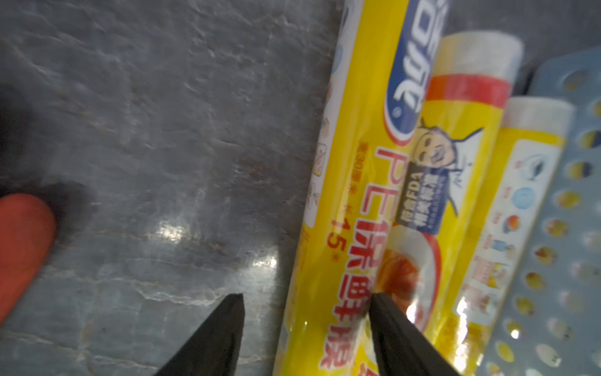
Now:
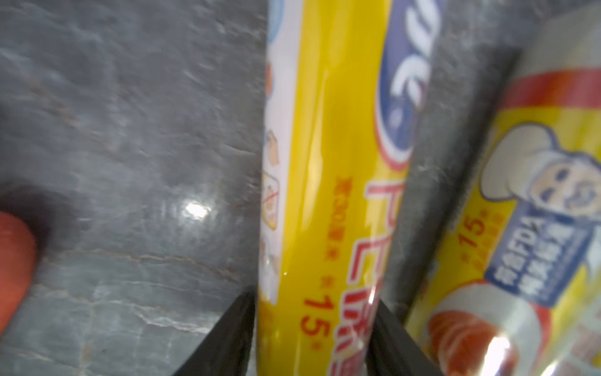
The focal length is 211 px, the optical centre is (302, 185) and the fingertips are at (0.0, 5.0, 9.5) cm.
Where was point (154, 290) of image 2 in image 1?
[153, 266]
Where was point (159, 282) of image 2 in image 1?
[158, 258]
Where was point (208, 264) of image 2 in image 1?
[201, 239]
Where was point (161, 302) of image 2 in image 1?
[160, 277]
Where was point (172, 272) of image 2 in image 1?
[169, 248]
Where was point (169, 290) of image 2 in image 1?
[167, 265]
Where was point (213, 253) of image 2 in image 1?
[206, 230]
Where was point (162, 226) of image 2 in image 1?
[162, 207]
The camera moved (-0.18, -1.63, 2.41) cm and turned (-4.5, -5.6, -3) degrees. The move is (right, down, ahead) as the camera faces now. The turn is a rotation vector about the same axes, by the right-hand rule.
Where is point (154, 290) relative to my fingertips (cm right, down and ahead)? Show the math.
Same point in image 1: (153, 266)
Lens distortion: small
With the camera's turn undone = (153, 266) rotated by (4.5, 5.6, 3) degrees = (182, 237)
Parallax in y = 237 - 290 = -53 px
Pixels from centre = 237 - 185 = 52 px
Depth = (focal length × move down - pixels from centre × move ahead) / parallax = (211 × (-1.63) - 52 × 2.41) / (-53) = (-343.93 - 125.32) / (-53) = -469.25 / (-53) = 8.9 cm
Right of the camera ≈ -6.2 cm
Down from the camera ≈ 4.2 cm
Offset = (right, down, depth) - fingertips = (-6.2, 4.2, 8.9) - (0.0, 5.0, 9.5) = (-6.2, -0.8, -0.6) cm
Between the fingers? no
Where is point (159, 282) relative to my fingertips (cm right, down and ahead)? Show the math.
Same point in image 1: (158, 258)
Lens distortion: small
With the camera's turn undone = (158, 258) rotated by (4.5, 5.6, 3) degrees = (186, 230)
Parallax in y = 230 - 282 = -52 px
Pixels from centre = 230 - 185 = 45 px
Depth = (focal length × move down - pixels from centre × move ahead) / parallax = (211 × (-1.63) - 45 × 2.41) / (-52) = (-343.93 - 108.45) / (-52) = -452.38 / (-52) = 8.7 cm
Right of the camera ≈ -5.9 cm
Down from the camera ≈ 3.8 cm
Offset = (right, down, depth) - fingertips = (-5.9, 3.8, 8.7) - (0.0, 5.0, 9.5) = (-5.9, -1.2, -0.8) cm
Between the fingers? no
